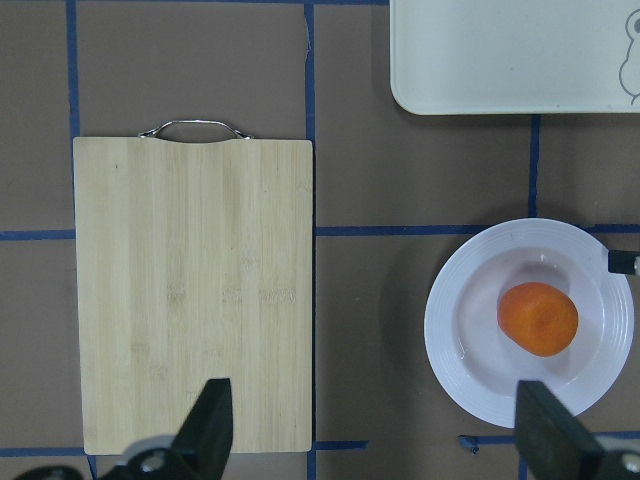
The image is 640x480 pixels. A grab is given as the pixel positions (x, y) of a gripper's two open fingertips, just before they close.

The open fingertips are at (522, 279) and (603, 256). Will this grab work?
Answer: No

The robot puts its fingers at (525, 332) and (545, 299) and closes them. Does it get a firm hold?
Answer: No

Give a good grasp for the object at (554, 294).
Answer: [[514, 354], [556, 277]]

